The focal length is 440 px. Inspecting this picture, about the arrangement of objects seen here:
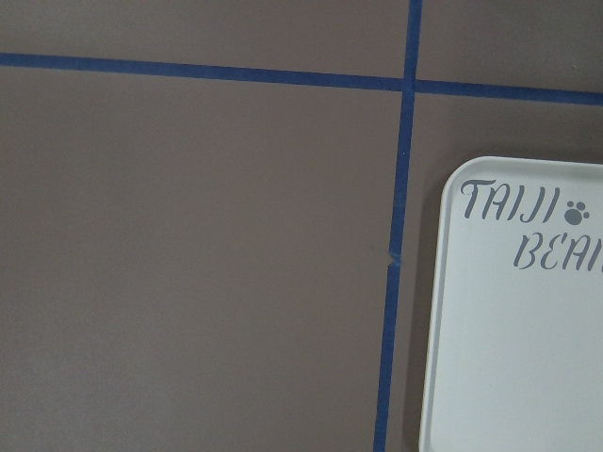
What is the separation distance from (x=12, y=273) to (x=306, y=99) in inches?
10.73

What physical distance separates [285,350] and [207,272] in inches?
3.50

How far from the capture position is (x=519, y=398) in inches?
13.99

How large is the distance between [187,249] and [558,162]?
0.295 metres

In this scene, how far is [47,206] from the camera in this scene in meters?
0.346

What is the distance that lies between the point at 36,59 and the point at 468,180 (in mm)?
348

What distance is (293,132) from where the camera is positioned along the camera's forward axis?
1.119ft

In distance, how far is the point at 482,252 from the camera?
347 mm

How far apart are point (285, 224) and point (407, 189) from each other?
0.327ft

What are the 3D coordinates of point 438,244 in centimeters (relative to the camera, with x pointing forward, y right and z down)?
(34.0, 10.6, 1.2)

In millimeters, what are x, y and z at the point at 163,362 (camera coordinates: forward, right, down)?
(356, -113, 109)

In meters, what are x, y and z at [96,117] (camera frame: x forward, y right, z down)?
(0.340, -0.160, -0.087)

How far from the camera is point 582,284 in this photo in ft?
1.145

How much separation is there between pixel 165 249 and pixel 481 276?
9.95 inches

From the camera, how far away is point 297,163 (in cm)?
34.3

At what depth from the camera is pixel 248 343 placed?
355 mm

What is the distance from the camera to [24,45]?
0.336 meters

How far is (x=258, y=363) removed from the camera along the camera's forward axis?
35.6 centimetres
